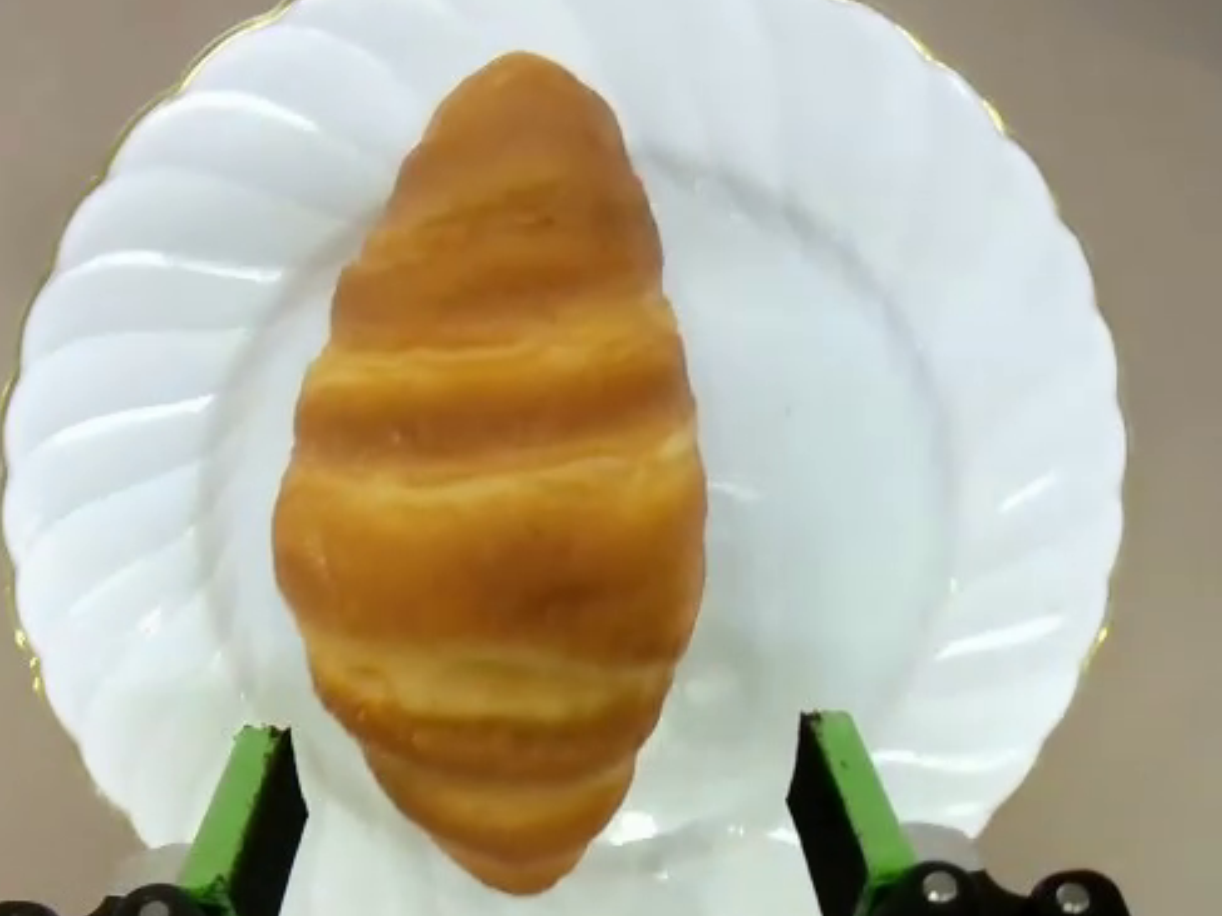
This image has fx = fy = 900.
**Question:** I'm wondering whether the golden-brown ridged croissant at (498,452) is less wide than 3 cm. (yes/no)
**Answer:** No

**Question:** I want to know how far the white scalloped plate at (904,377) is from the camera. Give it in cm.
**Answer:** 15.3

